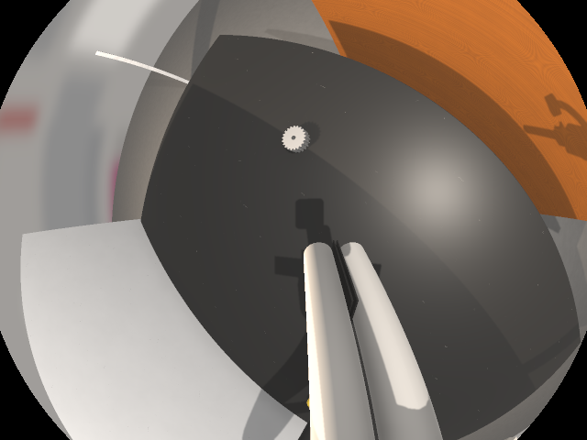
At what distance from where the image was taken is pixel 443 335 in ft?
0.628

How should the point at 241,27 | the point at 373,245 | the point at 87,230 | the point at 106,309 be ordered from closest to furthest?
the point at 373,245, the point at 106,309, the point at 87,230, the point at 241,27

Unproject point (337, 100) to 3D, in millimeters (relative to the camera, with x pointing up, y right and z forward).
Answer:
(169, 62, 236)

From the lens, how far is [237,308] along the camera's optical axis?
36.1 cm

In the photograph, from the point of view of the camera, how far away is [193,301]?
44.1 cm

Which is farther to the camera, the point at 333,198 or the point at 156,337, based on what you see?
the point at 156,337

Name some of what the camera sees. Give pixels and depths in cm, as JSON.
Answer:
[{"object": "gear", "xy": [297, 136], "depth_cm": 25.1}]

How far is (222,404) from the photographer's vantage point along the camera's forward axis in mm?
284

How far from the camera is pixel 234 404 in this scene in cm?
29.8

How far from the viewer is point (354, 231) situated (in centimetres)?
24.6

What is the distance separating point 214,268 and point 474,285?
46.0 centimetres

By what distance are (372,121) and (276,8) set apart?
7.060 ft

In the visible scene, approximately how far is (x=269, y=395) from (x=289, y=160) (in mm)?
557

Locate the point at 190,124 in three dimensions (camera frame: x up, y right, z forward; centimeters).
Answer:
(23.0, -24.8, 38.4)

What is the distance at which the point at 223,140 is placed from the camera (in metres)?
0.336

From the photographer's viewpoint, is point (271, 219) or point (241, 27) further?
point (241, 27)

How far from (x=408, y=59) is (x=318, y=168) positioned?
2.153ft

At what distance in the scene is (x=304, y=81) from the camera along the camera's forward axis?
0.252 m
